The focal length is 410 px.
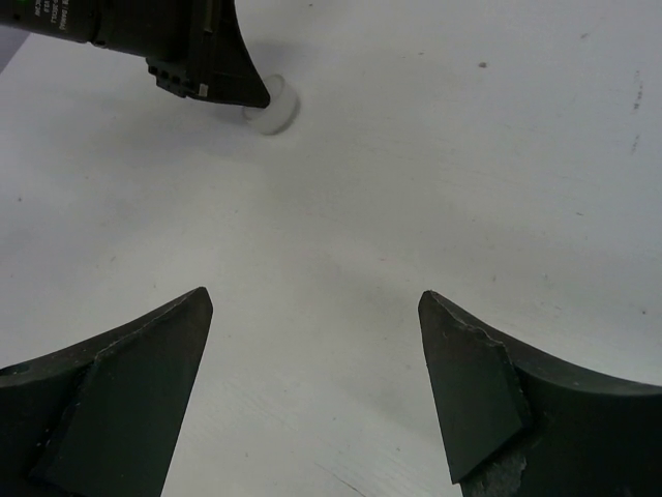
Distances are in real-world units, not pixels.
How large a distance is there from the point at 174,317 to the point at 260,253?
0.22 metres

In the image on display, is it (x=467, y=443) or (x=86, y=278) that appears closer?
(x=467, y=443)

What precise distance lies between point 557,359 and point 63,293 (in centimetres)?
44.4

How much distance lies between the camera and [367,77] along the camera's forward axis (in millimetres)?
363

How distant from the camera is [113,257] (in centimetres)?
39.3

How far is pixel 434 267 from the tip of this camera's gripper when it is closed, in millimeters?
153

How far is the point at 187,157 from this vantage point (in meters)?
0.41

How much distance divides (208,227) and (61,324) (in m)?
0.17

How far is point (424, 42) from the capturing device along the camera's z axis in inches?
14.00

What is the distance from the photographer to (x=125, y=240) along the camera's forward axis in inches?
15.56

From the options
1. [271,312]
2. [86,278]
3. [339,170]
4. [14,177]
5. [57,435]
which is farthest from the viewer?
[14,177]

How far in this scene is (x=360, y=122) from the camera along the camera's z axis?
34.8 centimetres

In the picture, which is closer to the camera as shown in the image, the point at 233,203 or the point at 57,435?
the point at 57,435

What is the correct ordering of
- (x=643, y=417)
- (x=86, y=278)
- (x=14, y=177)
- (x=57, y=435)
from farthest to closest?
1. (x=14, y=177)
2. (x=86, y=278)
3. (x=57, y=435)
4. (x=643, y=417)

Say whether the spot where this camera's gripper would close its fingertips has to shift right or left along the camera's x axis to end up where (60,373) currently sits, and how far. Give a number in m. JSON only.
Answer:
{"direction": "left", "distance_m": 0.043}

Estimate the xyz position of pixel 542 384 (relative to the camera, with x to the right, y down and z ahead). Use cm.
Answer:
(3.5, 2.2, 6.7)

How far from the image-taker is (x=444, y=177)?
0.30 m

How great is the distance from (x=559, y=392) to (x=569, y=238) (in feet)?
0.76

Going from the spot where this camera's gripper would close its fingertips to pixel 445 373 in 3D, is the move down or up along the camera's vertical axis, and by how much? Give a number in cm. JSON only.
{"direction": "down", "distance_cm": 1.8}

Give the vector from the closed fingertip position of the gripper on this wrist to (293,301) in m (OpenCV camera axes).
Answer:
(-0.023, 0.019, 0.159)

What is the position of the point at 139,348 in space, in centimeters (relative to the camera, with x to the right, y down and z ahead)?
(-4.6, 2.2, 9.6)

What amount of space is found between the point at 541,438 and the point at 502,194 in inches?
9.60

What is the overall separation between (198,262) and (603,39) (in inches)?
14.34

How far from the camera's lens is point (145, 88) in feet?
1.56

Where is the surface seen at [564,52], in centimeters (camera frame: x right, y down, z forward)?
(17.8, -15.4, 30.6)

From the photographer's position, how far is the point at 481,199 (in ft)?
0.94

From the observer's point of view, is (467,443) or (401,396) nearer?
(467,443)
